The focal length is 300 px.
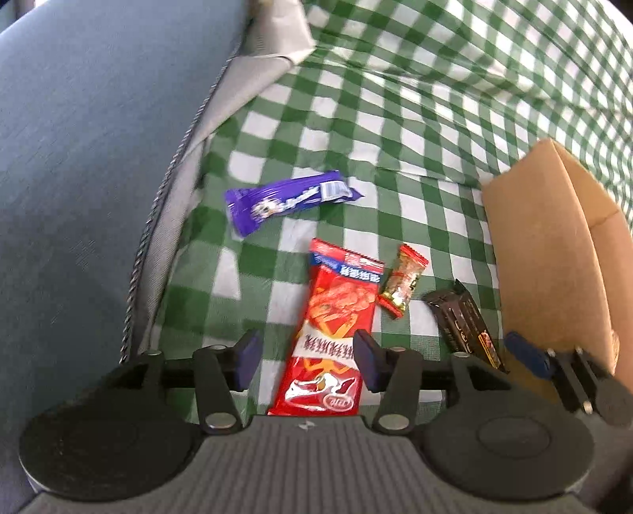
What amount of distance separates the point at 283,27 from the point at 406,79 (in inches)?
9.07

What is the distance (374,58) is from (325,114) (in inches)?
7.19

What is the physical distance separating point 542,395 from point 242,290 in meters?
0.294

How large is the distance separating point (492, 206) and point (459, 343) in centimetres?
19.5

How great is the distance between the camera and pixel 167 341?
0.162m

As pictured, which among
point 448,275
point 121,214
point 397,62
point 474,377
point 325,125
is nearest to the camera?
point 474,377

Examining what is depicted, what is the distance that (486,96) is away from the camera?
39.5cm

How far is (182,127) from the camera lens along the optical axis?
0.648 ft

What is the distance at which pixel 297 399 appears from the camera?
7.28 inches

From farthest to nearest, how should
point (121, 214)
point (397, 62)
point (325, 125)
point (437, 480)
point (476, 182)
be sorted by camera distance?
point (397, 62), point (476, 182), point (325, 125), point (121, 214), point (437, 480)

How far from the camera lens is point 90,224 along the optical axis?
0.102 meters

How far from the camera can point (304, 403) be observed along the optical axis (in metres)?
0.185

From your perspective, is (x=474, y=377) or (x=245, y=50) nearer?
(x=474, y=377)

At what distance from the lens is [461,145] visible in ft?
1.179

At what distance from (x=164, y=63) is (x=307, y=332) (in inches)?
7.97

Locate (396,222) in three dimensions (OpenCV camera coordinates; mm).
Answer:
(87, -42, 278)

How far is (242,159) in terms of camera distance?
0.255 metres

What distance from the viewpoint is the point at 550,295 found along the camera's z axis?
0.212 metres

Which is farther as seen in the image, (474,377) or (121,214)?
(121,214)

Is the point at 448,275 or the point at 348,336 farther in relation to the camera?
the point at 448,275

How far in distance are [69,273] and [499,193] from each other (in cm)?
41.1

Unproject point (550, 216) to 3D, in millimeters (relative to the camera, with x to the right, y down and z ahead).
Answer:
(247, -49, 221)

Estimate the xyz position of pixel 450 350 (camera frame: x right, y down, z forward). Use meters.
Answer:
(0.130, 0.079, 0.240)
